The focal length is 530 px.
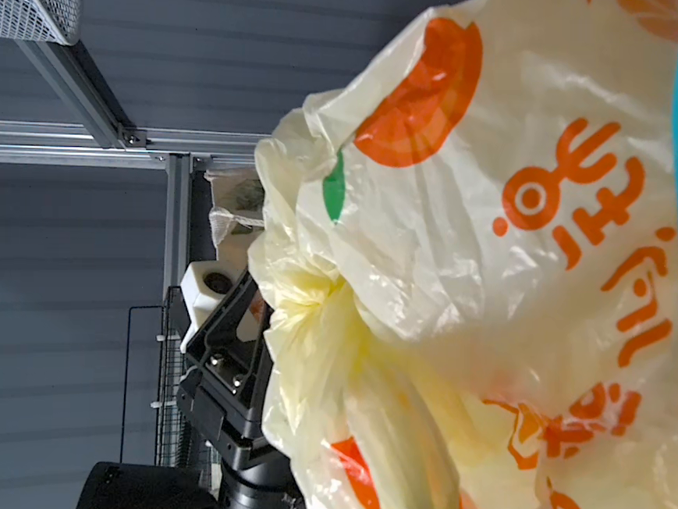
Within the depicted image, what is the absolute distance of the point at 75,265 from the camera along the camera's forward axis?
34.51 inches

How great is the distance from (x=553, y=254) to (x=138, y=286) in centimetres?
84.0

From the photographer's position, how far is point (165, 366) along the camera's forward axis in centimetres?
83.3

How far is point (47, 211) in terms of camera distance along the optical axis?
0.893 metres

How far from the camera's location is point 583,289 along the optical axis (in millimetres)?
106

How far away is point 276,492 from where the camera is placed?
0.300 meters

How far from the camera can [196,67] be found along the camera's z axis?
73.4cm

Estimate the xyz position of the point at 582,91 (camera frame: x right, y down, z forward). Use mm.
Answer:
(54, -34, 109)

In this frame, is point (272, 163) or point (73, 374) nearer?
point (272, 163)

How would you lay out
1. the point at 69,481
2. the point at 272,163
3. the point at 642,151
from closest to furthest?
the point at 642,151
the point at 272,163
the point at 69,481

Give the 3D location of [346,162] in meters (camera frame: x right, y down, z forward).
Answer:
(0.003, -0.020, 0.129)

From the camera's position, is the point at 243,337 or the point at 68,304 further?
the point at 68,304

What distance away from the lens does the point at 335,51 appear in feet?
2.240

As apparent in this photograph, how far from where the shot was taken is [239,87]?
0.778 m

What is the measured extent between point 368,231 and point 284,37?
0.596 meters

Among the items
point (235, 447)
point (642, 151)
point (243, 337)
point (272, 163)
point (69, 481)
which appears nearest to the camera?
point (642, 151)

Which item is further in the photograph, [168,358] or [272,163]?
[168,358]

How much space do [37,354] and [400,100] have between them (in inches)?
33.75

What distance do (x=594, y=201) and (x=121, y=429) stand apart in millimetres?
837

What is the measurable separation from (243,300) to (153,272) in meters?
0.631

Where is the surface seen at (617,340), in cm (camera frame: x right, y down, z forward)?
(6.0, 1.8, 10.4)

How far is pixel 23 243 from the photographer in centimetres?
88.0
